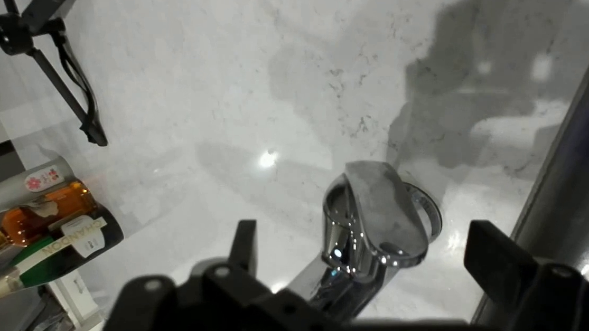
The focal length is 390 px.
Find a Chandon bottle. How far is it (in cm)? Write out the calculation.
Position in the image: (90, 234)
Opposite edges: (19, 253), (38, 285)
Size in pixels = √((38 - 19)² + (285 - 253)²) = 37 px
Actual size ≈ 6.4 cm
Distance = focal length × actual size / size in pixels = 390 × 6.4 / 37 = 67.5 cm
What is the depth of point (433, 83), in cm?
21.3
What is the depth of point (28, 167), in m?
1.126
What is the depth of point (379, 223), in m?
0.164
